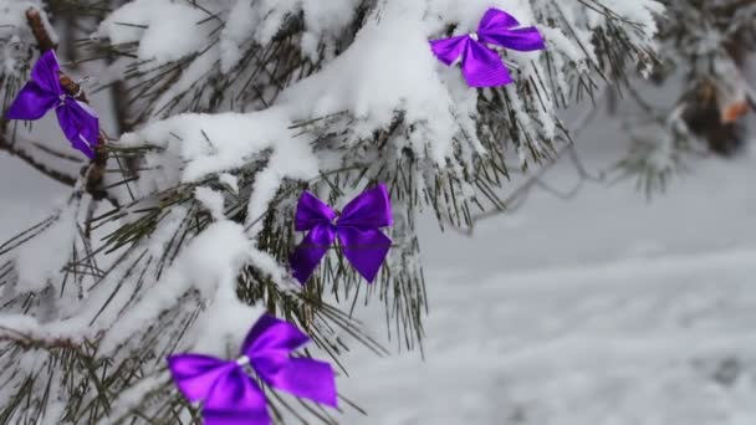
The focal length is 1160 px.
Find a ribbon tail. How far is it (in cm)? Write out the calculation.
Pixel: (305, 380)
Endpoints: (255, 369), (335, 388)
Size in the image = √((335 - 255)² + (388 - 369)²) = 82 px
Physical size ≈ 3.5 cm
Depth = focal length × physical size / size in the image = 1160 × 3.5 / 82 = 49.5 cm
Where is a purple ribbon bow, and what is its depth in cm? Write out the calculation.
Pixel: (485, 56)
Endpoints: (444, 62), (537, 31)
Size in the image = √((537 - 444)² + (62 - 31)²) = 98 px
Physical size ≈ 5.1 cm
Depth = focal length × physical size / size in the image = 1160 × 5.1 / 98 = 60.4 cm
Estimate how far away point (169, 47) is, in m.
0.65
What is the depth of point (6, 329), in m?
0.57
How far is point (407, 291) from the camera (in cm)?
67.9
